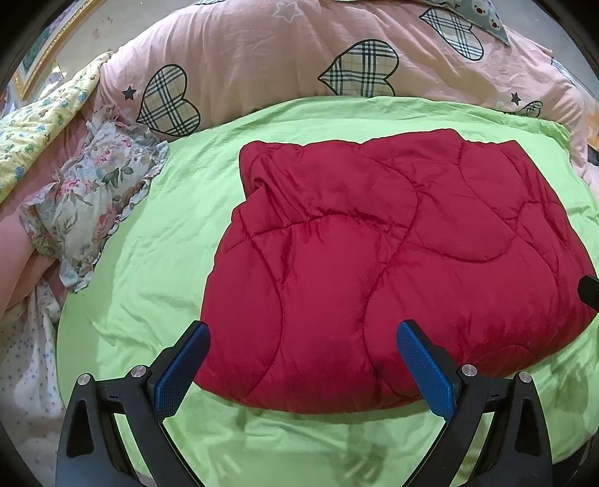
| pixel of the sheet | (157, 239) |
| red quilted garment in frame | Y. |
